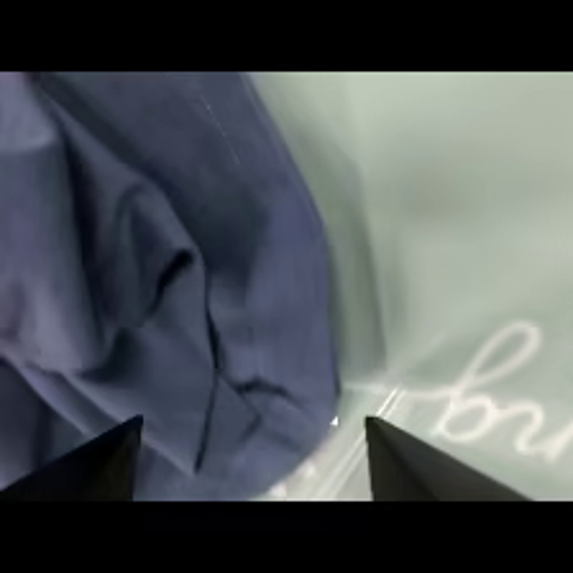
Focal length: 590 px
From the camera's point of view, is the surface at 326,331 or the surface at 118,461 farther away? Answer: The surface at 326,331.
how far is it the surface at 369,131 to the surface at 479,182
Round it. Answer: Approximately 3 cm.
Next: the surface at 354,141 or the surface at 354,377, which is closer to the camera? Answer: The surface at 354,141.
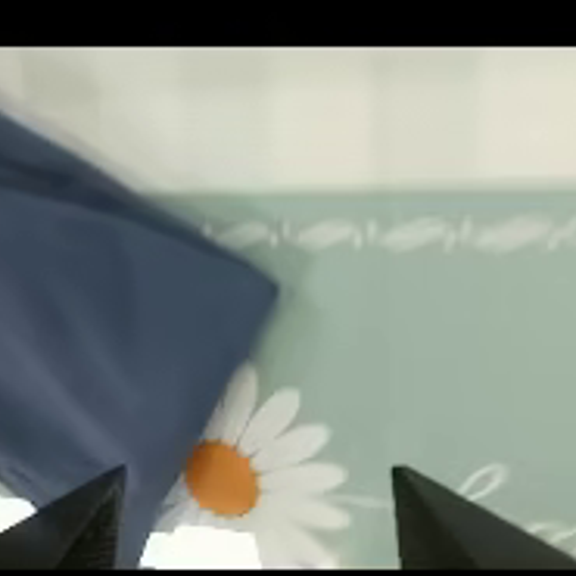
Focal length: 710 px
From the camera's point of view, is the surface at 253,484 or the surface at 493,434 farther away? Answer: The surface at 253,484.
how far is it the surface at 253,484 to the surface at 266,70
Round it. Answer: Approximately 19 cm.
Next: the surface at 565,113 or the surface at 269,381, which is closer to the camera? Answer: The surface at 565,113.
